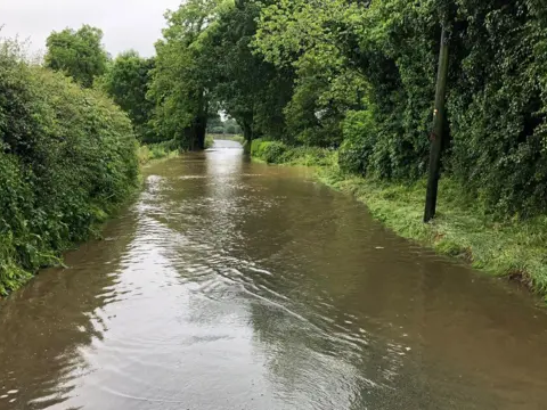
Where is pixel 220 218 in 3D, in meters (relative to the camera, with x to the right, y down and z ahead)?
(-1.40, 0.34, 12.85)

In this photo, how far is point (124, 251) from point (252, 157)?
3255cm

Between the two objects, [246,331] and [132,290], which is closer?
[246,331]

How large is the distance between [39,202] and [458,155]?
29.9 ft

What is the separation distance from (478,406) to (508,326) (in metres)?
2.05

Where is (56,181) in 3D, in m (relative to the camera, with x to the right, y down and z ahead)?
(-3.89, -0.42, 8.71)

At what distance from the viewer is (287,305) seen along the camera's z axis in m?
6.54

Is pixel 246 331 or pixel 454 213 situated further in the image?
pixel 454 213

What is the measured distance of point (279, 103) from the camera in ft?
130

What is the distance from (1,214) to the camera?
7.03m

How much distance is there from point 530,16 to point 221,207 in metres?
9.17

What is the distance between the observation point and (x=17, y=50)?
893 centimetres

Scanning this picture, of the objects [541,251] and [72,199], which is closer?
[541,251]

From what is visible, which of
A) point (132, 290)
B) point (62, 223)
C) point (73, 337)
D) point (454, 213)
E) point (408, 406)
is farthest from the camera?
point (454, 213)

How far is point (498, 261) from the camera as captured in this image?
7883 millimetres

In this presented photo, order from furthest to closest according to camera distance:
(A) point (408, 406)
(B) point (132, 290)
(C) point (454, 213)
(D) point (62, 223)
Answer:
(C) point (454, 213), (D) point (62, 223), (B) point (132, 290), (A) point (408, 406)

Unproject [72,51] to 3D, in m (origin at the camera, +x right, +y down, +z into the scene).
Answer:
(-21.63, -16.47, 52.22)

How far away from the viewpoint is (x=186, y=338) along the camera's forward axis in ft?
17.9

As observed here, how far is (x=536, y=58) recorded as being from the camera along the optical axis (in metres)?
7.66

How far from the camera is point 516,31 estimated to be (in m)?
8.67

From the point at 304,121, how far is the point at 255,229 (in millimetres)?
23702

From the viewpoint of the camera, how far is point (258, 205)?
49.6 feet

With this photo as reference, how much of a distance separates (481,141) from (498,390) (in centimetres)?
659
